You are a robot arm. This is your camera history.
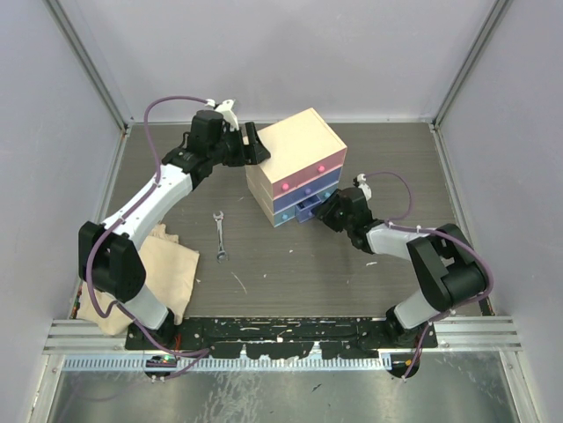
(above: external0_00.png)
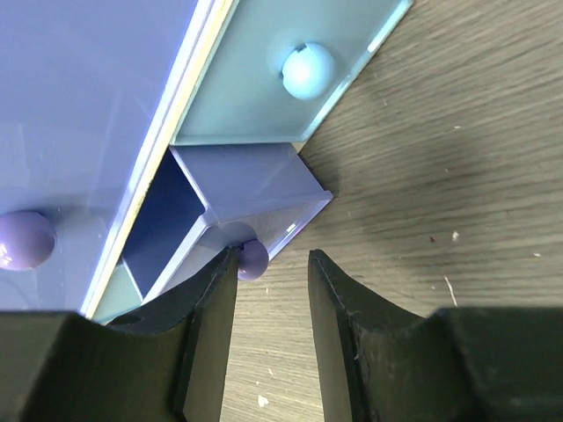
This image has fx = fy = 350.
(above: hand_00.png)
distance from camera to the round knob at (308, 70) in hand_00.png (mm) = 115
